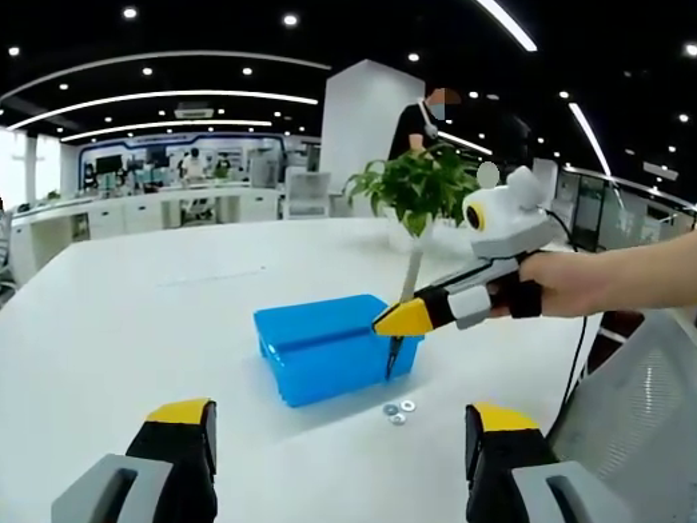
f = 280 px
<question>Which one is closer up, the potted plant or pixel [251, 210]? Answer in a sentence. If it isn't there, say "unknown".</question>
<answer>The potted plant is nearer.</answer>
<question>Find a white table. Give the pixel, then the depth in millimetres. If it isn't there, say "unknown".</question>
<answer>[142, 322], 338 mm</answer>
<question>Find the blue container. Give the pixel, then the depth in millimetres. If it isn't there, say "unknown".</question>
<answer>[329, 342], 355 mm</answer>
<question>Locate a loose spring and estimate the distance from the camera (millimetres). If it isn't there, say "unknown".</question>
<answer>unknown</answer>
